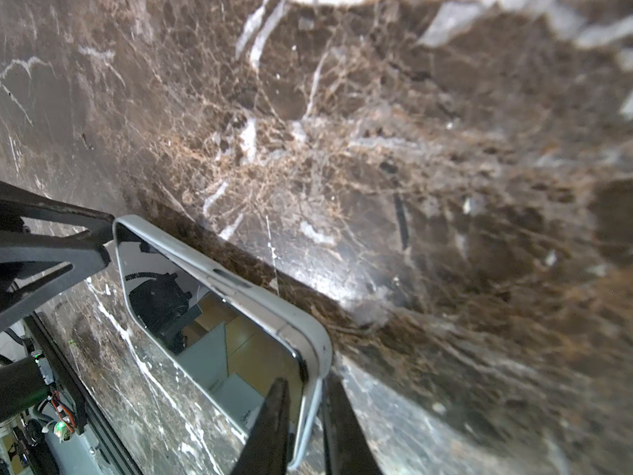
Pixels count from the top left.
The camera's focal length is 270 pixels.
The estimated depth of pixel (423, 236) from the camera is 82 millimeters.
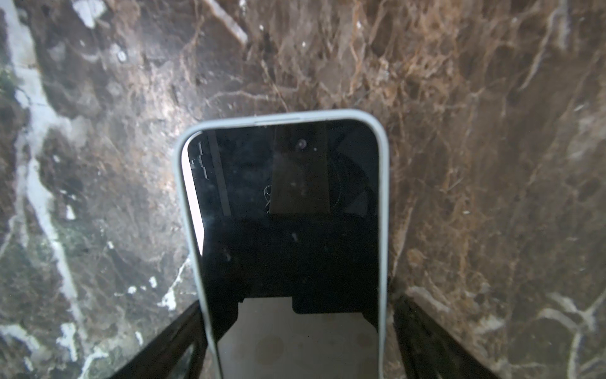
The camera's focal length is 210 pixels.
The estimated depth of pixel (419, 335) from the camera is 74 millimeters.
